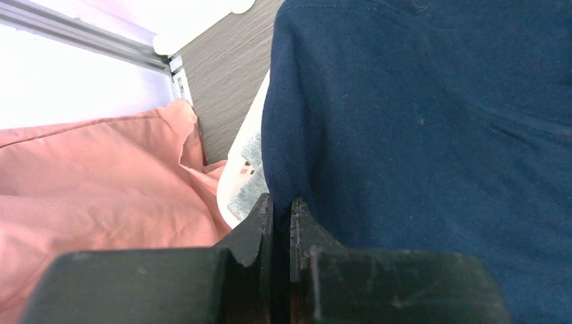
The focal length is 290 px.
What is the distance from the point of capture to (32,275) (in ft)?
0.65

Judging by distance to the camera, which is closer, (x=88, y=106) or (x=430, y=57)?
(x=430, y=57)

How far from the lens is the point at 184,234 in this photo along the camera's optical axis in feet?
1.06

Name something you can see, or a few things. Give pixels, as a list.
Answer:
- white basket (245, 172)

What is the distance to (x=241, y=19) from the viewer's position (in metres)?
0.44

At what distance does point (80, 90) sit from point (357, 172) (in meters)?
0.44

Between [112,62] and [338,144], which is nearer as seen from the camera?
[338,144]

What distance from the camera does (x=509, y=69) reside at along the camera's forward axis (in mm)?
182

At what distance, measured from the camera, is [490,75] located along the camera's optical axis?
18.5 cm

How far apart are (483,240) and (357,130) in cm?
10.6

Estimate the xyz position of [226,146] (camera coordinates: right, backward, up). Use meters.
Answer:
(-0.091, -0.453, 0.027)

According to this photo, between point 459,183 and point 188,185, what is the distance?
31.9 centimetres

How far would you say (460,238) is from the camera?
184 millimetres

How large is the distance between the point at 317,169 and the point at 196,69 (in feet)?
1.27

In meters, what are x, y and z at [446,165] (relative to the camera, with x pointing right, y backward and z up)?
(0.106, -0.190, -0.001)

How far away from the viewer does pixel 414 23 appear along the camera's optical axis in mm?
191

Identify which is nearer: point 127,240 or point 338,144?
point 338,144

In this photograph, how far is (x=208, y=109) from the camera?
475 mm
